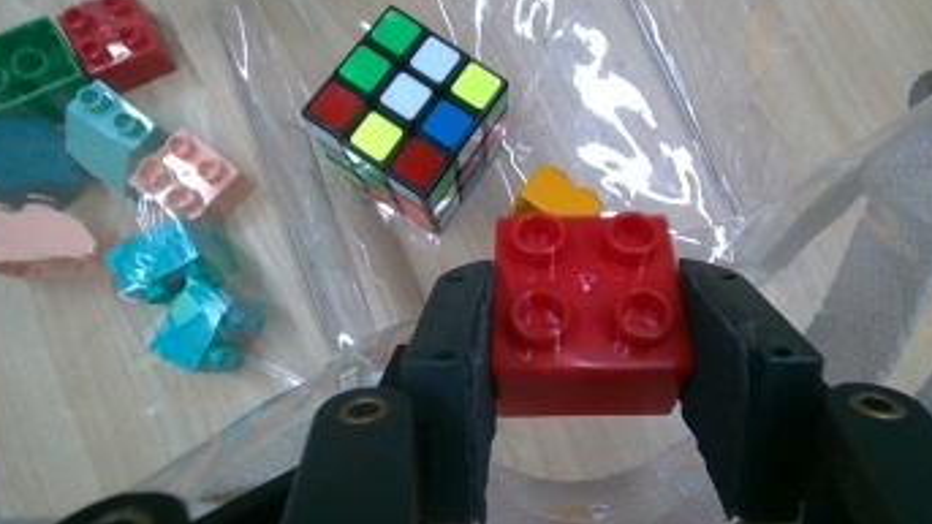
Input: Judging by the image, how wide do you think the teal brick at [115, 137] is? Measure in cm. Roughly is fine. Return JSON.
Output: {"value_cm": 3}
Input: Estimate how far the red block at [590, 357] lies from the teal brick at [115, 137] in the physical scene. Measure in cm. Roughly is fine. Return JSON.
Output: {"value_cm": 23}
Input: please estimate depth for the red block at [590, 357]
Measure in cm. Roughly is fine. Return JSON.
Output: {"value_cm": 9}
